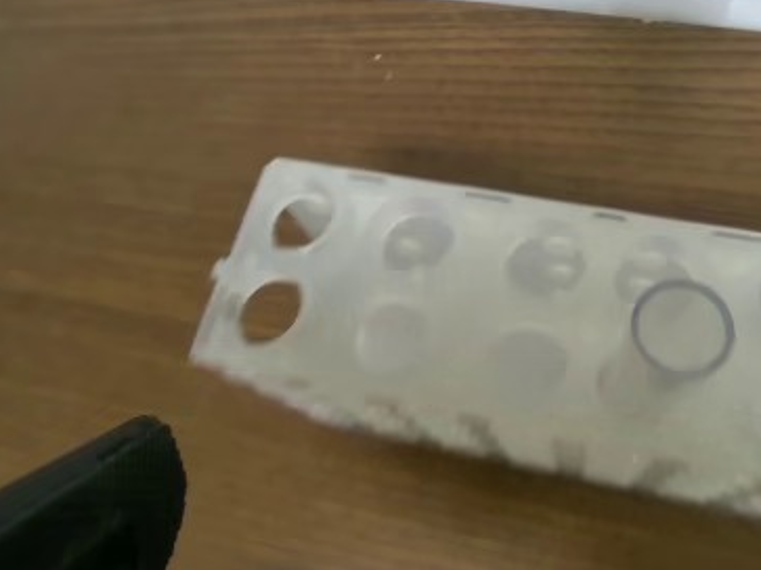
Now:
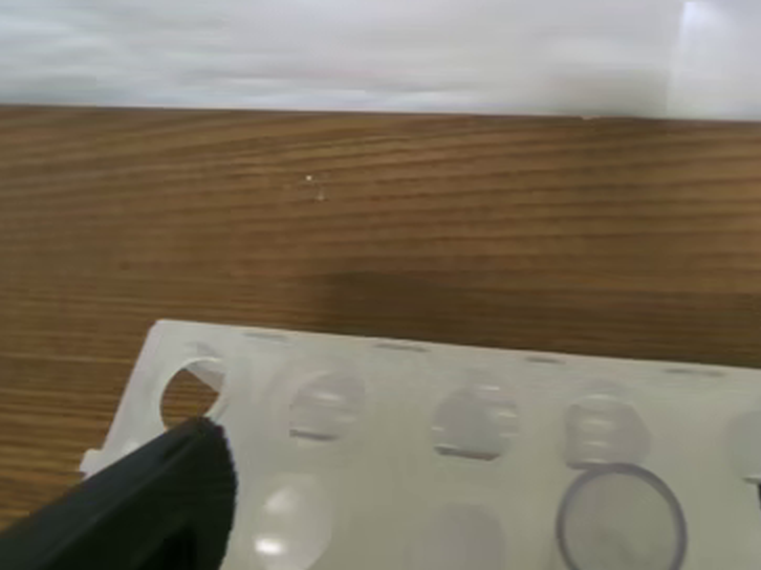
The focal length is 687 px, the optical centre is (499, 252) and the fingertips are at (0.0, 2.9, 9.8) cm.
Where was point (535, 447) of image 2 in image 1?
[596, 293]
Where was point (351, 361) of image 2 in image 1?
[442, 206]
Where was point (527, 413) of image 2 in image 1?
[590, 263]
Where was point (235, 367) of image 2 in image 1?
[341, 203]
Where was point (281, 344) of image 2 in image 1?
[381, 186]
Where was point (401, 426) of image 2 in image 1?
[482, 264]
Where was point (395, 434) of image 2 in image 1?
[476, 271]
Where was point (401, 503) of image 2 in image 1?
[480, 326]
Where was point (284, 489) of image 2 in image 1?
[381, 306]
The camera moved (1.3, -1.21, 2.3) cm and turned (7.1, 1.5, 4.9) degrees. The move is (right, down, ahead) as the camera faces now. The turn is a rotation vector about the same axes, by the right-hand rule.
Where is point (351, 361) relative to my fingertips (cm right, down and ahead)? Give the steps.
Same point in image 1: (442, 206)
Lens distortion: small
Corrected for the turn = (442, 206) rotated by (-7.1, -1.5, -4.9) degrees = (424, 297)
Parallax in x = 424 − 351 = 73 px
Pixels from centre = 424 − 499 = -75 px
Depth = (focal length × move right − pixels from centre × move ahead) / parallax = (687 × 1.3 − (-75) × 2.3) / 73 = (893.1 − (-172.5)) / 73 = 1065.6 / 73 = 14.6 cm
Right of the camera = (x − centre x) × depth / focal length = (351 − 499) × 14.6 / 687 = -3.1 cm
Down from the camera = (y − centre y) × depth / focal length = (361 − 252) × 14.6 / 687 = 2.3 cm
Offset = (right, down, depth) − fingertips = (-3.1, 2.3, 14.6) − (0.0, 2.9, 9.8) = (-3.1, -0.6, 4.8) cm
If I closed now, would that point be between the fingertips? no
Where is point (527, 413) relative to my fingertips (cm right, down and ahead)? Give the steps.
Same point in image 1: (590, 263)
Lens distortion: small
Corrected for the turn = (590, 263) rotated by (-7.1, -1.5, -4.9) degrees = (577, 341)
Parallax in y = 341 − 413 = -72 px
Pixels from centre = 341 − 252 = 89 px
Depth = (focal length × move down − pixels from centre × move ahead) / parallax = (687 × (-1.21) − 89 × 2.3) / (-72) = (-831.27 − 204.7) / (-72) = -1035.97 / (-72) = 14.4 cm
Right of the camera = (x − centre x) × depth / focal length = (527 − 499) × 14.4 / 687 = 0.6 cm
Down from the camera = (y − centre y) × depth / focal length = (413 − 252) × 14.4 / 687 = 3.4 cm
Offset = (right, down, depth) − fingertips = (0.6, 3.4, 14.4) − (0.0, 2.9, 9.8) = (0.6, 0.5, 4.6) cm
If I closed now, would that point be between the fingertips? no
